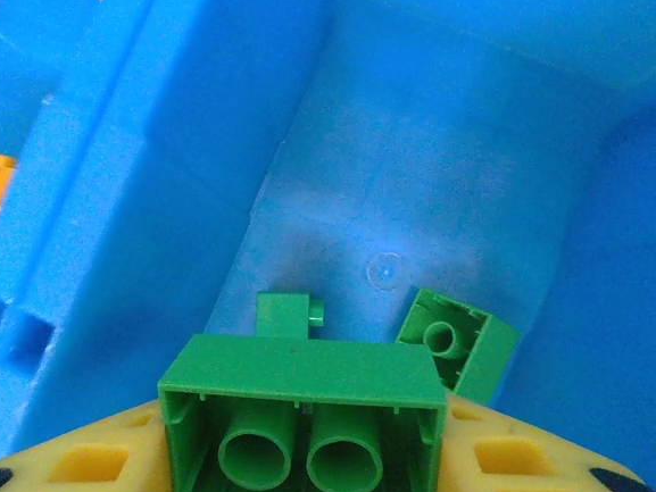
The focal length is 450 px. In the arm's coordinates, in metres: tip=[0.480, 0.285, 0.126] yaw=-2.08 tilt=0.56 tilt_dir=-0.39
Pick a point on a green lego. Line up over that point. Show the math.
Green lego: pixel (470, 342)
Spot straight below the gripper: (298, 420)
Offset right in the picture ≈ 0.059 m
Offset up in the picture ≈ 0.010 m
Picture right, in the arm's axes = (cos(yaw), sin(yaw)) = (cos(-2.08), sin(-2.08)) = (-0.487, -0.873)
Picture up, in the arm's axes = (-sin(yaw), cos(yaw)) = (0.873, -0.487)
Move = offset right × picture right + offset up × picture up = 0.059 × (-0.487, -0.873) + 0.010 × (0.873, -0.487) = (-0.020, -0.056) m
Goal = tip + move = (0.480, 0.285) + (-0.020, -0.056) = (0.460, 0.229) m
Distance to move = √((-0.020)² + (-0.056)²) = 0.059 m
Lined up before moving (within 0.02 m)? 0.059 ≥ 0.02, so no
